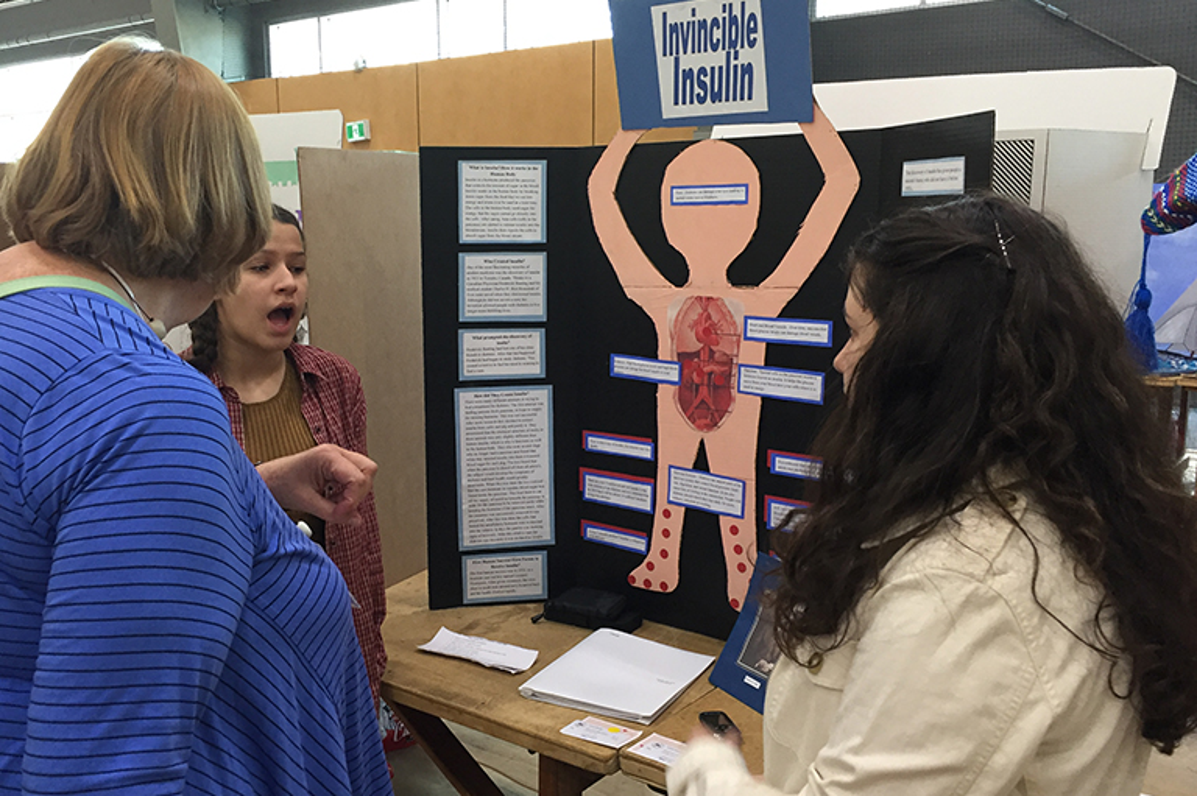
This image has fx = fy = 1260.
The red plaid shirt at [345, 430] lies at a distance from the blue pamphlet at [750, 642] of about 2.9 feet.
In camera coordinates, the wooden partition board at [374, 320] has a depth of 9.7 feet.
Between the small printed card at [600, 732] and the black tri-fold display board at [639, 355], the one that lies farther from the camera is the black tri-fold display board.
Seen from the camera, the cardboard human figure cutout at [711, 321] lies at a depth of 7.3 feet.
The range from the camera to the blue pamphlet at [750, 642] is 6.8 feet.
